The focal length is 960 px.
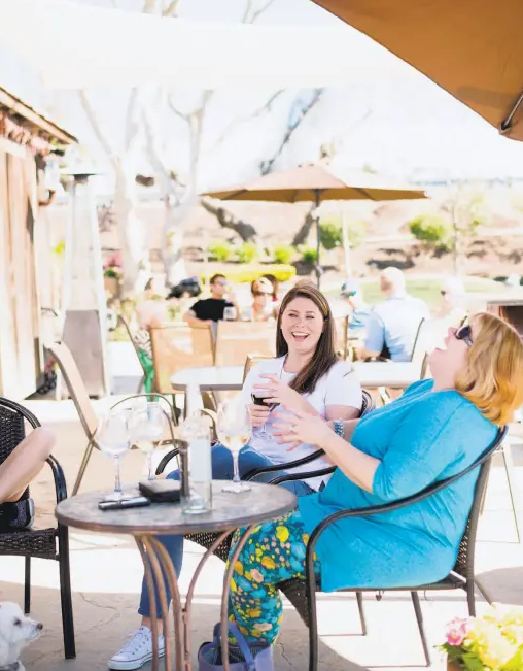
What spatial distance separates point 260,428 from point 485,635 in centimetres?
130

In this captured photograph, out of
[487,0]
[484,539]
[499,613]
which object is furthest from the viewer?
[484,539]

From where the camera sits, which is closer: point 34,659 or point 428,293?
point 34,659

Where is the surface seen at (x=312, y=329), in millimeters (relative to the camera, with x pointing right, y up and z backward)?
(182, 22, -3435)

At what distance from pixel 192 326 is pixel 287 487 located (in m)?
3.43

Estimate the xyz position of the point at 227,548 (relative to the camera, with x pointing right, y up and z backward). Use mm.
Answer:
(-105, -649, -2930)

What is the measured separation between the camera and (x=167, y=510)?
2261mm

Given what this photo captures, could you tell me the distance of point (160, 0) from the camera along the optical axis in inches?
783

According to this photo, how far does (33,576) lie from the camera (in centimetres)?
390

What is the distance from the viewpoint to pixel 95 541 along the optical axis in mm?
4413

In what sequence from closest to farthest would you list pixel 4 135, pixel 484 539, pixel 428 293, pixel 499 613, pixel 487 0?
pixel 499 613, pixel 487 0, pixel 484 539, pixel 4 135, pixel 428 293

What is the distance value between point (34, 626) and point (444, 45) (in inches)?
83.1

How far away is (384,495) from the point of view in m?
2.43

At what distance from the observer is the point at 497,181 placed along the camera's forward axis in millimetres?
32006

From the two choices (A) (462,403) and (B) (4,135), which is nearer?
(A) (462,403)

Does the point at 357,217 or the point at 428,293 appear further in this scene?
the point at 357,217

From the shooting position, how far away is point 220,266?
2616cm

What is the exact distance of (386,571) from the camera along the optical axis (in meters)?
2.52

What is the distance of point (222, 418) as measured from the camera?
8.33 feet

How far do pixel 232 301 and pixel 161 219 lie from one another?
70.7 feet

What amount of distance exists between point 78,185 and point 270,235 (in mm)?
19613

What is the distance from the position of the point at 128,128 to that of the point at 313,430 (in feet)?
70.1

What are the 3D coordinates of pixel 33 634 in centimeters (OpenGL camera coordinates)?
(-61, -80, -256)
